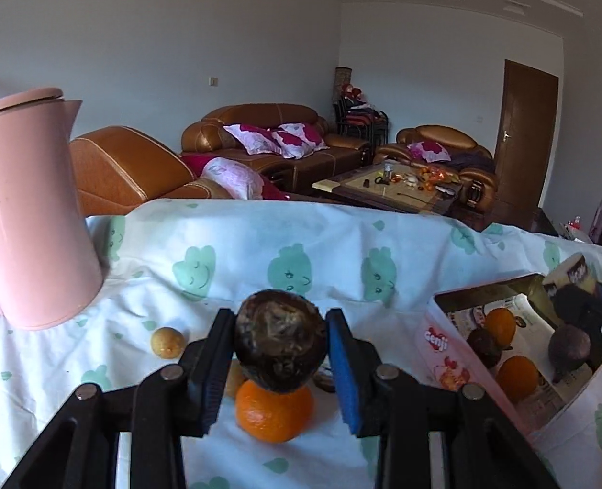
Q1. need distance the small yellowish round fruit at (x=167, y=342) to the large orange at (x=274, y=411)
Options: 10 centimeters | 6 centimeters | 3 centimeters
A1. 10 centimeters

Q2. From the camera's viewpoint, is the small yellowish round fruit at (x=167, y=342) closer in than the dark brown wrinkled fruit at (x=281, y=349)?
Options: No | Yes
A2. No

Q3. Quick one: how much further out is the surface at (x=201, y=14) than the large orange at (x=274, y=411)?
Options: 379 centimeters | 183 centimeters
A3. 183 centimeters

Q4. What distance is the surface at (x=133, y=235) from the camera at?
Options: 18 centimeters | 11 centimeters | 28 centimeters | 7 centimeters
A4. 28 centimeters

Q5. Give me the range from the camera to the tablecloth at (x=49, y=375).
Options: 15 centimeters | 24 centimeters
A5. 15 centimeters

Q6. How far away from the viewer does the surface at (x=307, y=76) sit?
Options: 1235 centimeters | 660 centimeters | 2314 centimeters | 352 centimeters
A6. 352 centimeters

